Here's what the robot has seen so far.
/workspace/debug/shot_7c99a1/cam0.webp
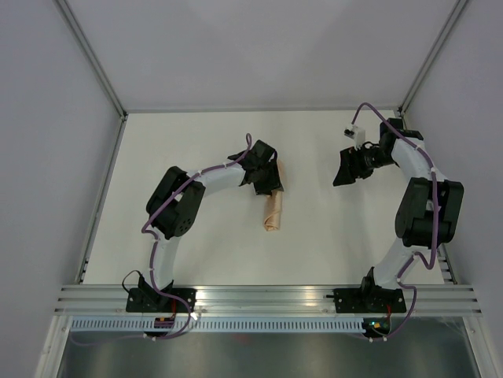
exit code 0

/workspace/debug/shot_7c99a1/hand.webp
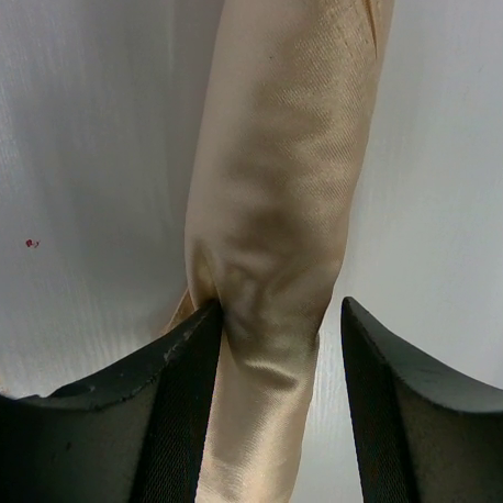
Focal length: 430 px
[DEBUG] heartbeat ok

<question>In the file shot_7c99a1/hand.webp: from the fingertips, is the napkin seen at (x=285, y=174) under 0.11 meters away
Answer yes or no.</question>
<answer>Yes</answer>
